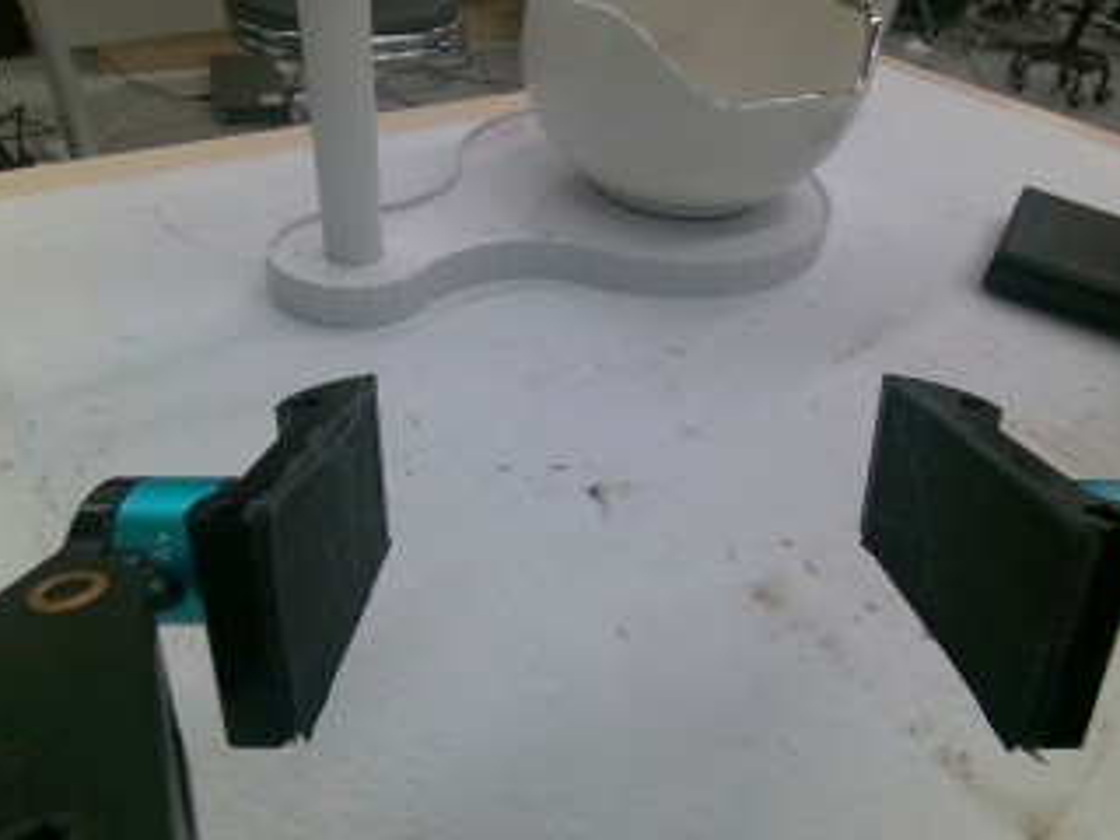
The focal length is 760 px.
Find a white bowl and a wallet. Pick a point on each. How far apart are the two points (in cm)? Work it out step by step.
White bowl: at (698, 96), depth ≈ 25.3 cm
Wallet: at (1104, 271), depth ≈ 30.9 cm
Difference in the image plane ≈ 18.3 cm
Depth difference = 30.9 − 25.3 = 5.6 cm
Total distance = √(difference in the image plane² + depth difference²) = √(18.3² + 5.6²) = 19.1 cm
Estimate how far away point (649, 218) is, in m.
0.31
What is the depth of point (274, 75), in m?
2.09
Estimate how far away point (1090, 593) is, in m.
0.07
